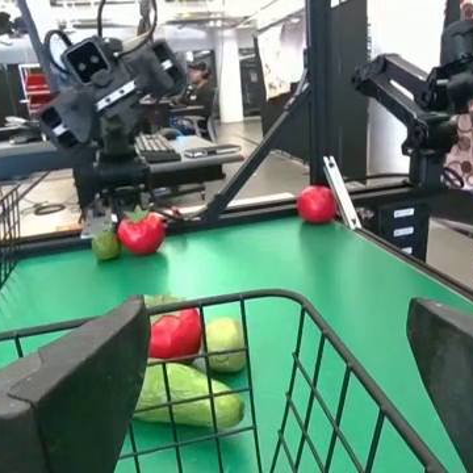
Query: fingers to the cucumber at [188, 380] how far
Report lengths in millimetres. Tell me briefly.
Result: Around 236 mm to the cucumber at [188, 380].
